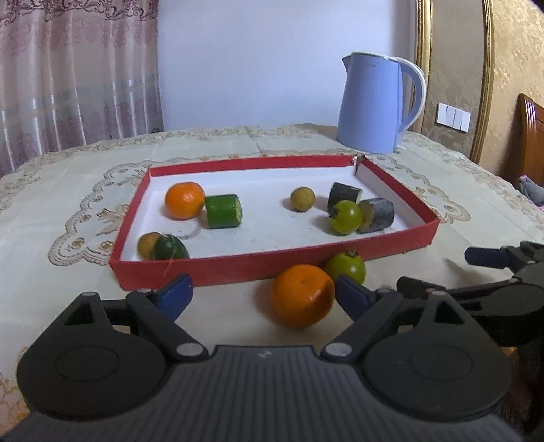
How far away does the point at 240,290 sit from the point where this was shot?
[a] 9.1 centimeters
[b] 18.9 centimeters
b
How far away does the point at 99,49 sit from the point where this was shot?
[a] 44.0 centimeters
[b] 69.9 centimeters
b
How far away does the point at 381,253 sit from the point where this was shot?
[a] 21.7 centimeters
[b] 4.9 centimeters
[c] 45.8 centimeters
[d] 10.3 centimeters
a
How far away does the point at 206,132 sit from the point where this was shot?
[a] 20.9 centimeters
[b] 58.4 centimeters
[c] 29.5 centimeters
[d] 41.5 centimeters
b
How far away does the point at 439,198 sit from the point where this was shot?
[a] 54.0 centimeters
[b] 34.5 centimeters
b
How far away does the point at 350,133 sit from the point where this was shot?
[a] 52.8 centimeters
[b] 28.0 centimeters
a
